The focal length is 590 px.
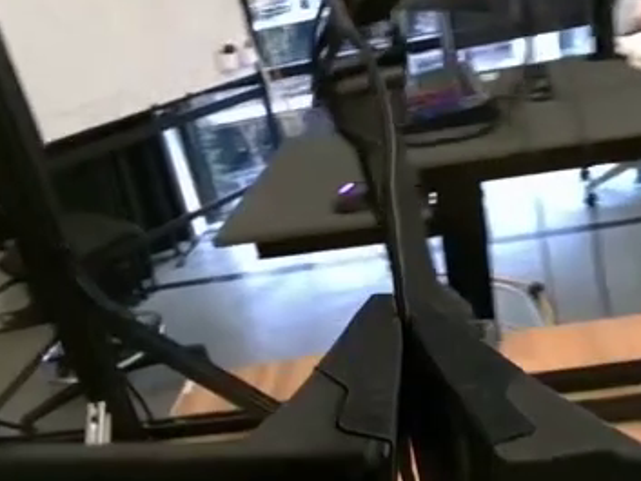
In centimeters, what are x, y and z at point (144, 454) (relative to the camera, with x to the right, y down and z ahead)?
(-1.0, 1.3, 3.5)

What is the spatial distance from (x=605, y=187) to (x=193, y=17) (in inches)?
88.35

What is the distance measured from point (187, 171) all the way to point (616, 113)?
267.8cm

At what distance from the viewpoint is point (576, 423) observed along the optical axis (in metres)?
0.061

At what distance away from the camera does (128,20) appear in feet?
8.542

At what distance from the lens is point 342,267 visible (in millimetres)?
2844

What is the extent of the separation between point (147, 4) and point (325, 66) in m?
2.446

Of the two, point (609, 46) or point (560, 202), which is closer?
point (609, 46)

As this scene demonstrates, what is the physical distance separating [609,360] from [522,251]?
6.564 feet

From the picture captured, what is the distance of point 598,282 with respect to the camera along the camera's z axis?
88.27 inches

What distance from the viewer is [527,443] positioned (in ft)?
0.185

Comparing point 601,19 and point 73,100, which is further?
point 73,100

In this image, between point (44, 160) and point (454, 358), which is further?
point (44, 160)

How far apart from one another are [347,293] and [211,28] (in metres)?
1.470

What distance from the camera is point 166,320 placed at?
273.1 centimetres

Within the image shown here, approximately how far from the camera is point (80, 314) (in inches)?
24.54

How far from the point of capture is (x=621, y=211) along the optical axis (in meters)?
2.705

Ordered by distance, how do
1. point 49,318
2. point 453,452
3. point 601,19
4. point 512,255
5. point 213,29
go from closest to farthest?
point 453,452 < point 49,318 < point 601,19 < point 512,255 < point 213,29

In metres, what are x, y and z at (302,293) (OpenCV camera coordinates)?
(-0.077, 0.237, 2.697)

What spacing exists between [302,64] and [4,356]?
82.62 inches

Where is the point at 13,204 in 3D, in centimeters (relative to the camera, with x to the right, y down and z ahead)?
(-29.5, -3.6, 57.4)

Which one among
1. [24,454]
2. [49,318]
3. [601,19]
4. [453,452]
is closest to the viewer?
[24,454]

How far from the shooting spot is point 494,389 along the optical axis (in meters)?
0.069
